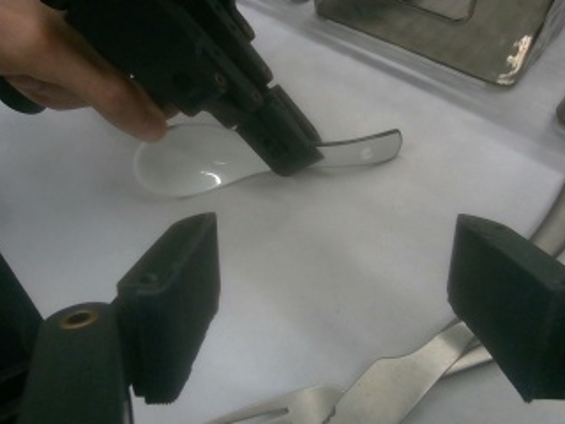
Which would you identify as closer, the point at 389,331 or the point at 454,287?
the point at 454,287

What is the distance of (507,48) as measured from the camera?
195mm

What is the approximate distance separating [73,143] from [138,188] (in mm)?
67

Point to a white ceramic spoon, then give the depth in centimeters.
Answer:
[191, 166], 22.5 centimeters

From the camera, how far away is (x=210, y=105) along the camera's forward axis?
159mm

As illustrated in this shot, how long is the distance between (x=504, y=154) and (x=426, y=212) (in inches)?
2.17

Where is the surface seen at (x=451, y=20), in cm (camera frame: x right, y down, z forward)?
(9.2, -10.5, 20.5)

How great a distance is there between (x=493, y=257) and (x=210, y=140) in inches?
7.26

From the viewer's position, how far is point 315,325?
16.8cm

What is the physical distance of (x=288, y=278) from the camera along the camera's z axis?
18.1cm

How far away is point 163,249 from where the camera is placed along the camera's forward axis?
0.079m

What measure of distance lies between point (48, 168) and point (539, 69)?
0.997 ft

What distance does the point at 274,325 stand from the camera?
171 mm

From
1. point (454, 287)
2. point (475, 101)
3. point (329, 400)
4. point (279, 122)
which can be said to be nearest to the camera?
point (454, 287)

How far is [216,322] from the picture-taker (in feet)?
0.578

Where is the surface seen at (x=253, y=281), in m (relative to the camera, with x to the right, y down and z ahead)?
(-0.014, 0.033, 0.183)

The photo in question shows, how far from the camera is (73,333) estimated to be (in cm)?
6.2

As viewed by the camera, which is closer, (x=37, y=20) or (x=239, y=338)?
(x=37, y=20)
